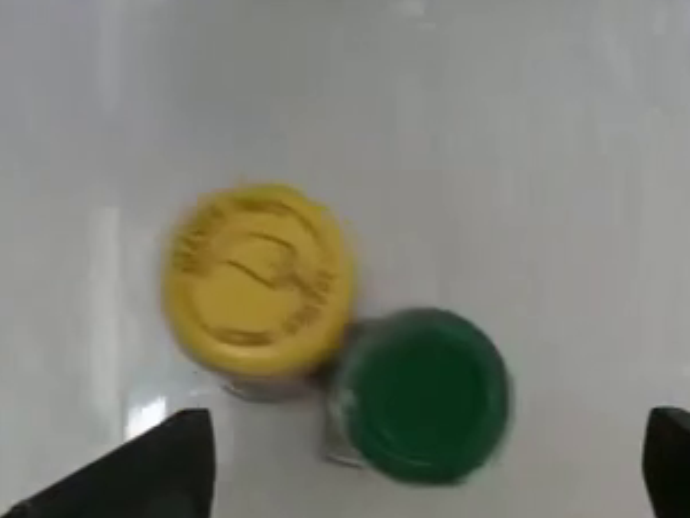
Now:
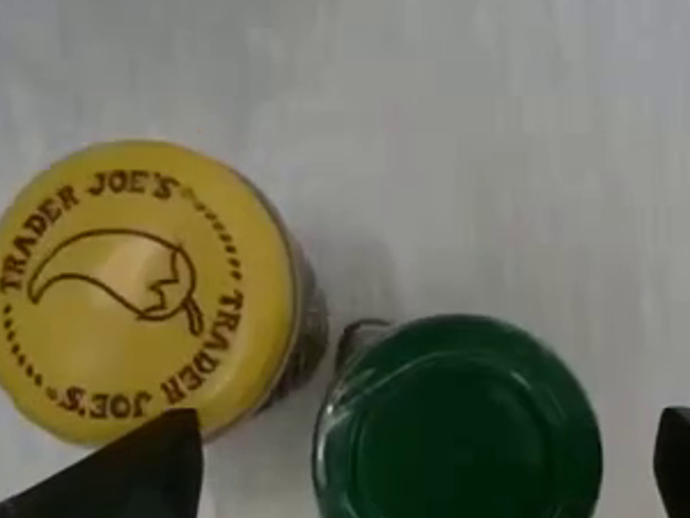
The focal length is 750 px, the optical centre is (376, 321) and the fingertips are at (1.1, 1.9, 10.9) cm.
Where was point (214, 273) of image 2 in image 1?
[313, 261]
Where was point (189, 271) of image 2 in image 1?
[297, 260]
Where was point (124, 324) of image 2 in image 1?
[255, 289]
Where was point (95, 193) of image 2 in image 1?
[243, 210]
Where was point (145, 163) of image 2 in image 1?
[275, 196]
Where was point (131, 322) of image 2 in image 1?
[260, 288]
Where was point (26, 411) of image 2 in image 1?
[182, 342]
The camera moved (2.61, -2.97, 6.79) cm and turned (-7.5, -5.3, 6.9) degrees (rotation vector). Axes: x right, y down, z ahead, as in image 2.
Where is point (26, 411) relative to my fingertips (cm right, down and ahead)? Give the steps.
In image 1: (182, 342)
Lens distortion: small
Without the rotation = (182, 342) rotated by (7.5, 5.3, -6.9) degrees = (252, 263)
Disparity in x = 252 - 26 = 226 px
Pixels from centre = 252 - 376 = -124 px
Depth = (focal length * move right - pixels from centre * move ahead) / disparity = (750 * 2.61 - (-124) * 6.79) / 226 = (1957.5 - (-841.96)) / 226 = 2799.46 / 226 = 12.4 cm
Right of the camera = (x - centre x) * depth / focal length = (26 - 376) * 12.4 / 750 = -5.8 cm
Down from the camera = (y - centre y) * depth / focal length = (411 - 321) * 12.4 / 750 = 1.5 cm
Offset = (right, down, depth) - fingertips = (-5.8, 1.5, 12.4) - (1.1, 1.9, 10.9) = (-6.9, -0.4, 1.5) cm
If I closed now, would that point be between the fingertips? no
